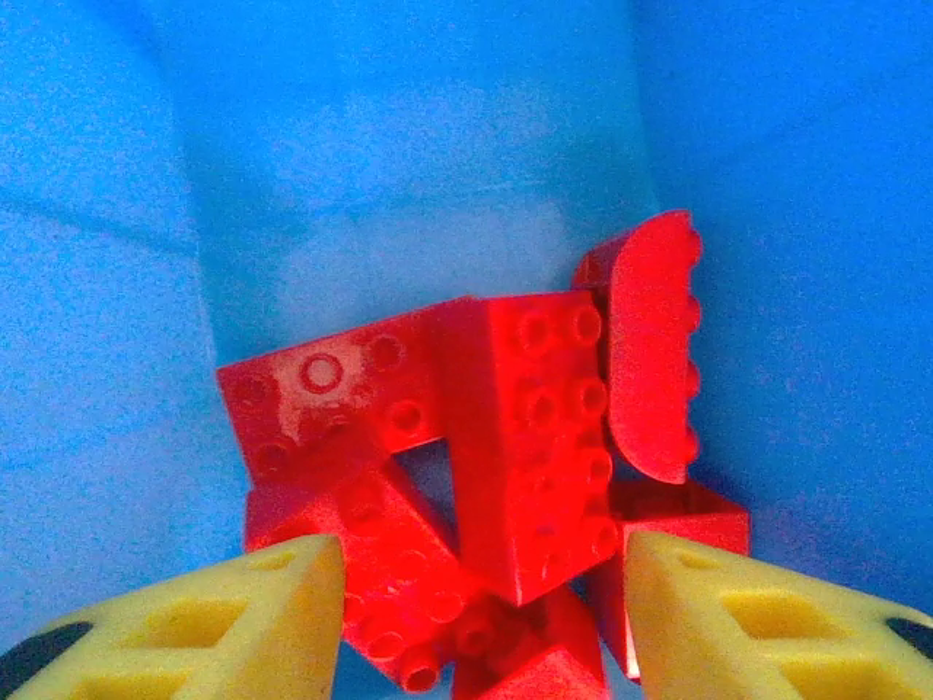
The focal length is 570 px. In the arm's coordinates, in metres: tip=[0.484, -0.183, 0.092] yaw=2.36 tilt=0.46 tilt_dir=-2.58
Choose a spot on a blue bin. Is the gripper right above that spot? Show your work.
Blue bin: at (238, 178)
Where the gripper would land: (464, 506)
Error right in the picture: about -0.058 m
Error up in the picture: about 0.081 m
Picture right, in the arm's axes = (cos(yaw), sin(yaw)) = (cos(2.36), sin(2.36)) = (-0.710, 0.704)
Picture up, in the arm's axes = (-sin(yaw), cos(yaw)) = (-0.704, -0.710)
Move = error right * picture right + error up * picture up = -0.058 * (-0.710, 0.704) + 0.081 * (-0.704, -0.710) = (-0.016, -0.098) m
Target = tip + move = (0.484, -0.183) + (-0.016, -0.098) = (0.468, -0.281) m
Distance to move = sqrt((-0.016)^2 + (-0.098)^2) = 0.099 m
Lined up (within 0.02 m)? 0.099 >= 0.02, so no
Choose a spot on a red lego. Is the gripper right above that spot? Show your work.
Red lego: at (636, 273)
Where the gripper would land: (464, 506)
Error right in the picture: about 0.039 m
Error up in the picture: about 0.053 m
Picture right, in the arm's axes = (cos(yaw), sin(yaw)) = (cos(2.36), sin(2.36)) = (-0.710, 0.704)
Picture up, in the arm's axes = (-sin(yaw), cos(yaw)) = (-0.704, -0.710)
Move = error right * picture right + error up * picture up = 0.039 * (-0.710, 0.704) + 0.053 * (-0.704, -0.710) = (-0.065, -0.010) m
Target = tip + move = (0.484, -0.183) + (-0.065, -0.010) = (0.419, -0.193) m
Distance to move = sqrt((-0.065)^2 + (-0.010)^2) = 0.066 m
Lined up (within 0.02 m)? 0.066 >= 0.02, so no
